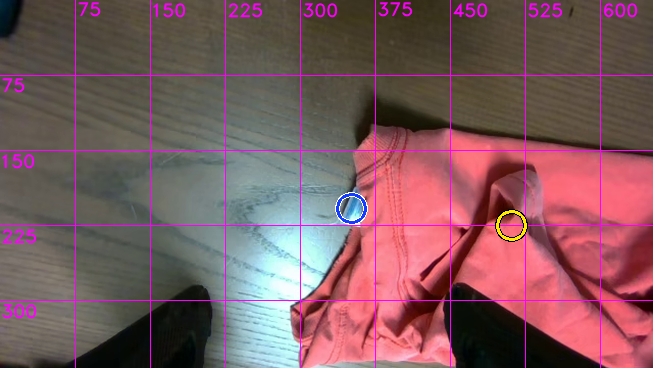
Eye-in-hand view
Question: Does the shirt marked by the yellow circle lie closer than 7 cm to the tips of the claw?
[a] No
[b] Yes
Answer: a

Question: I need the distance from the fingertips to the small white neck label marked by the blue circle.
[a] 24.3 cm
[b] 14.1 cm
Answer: b

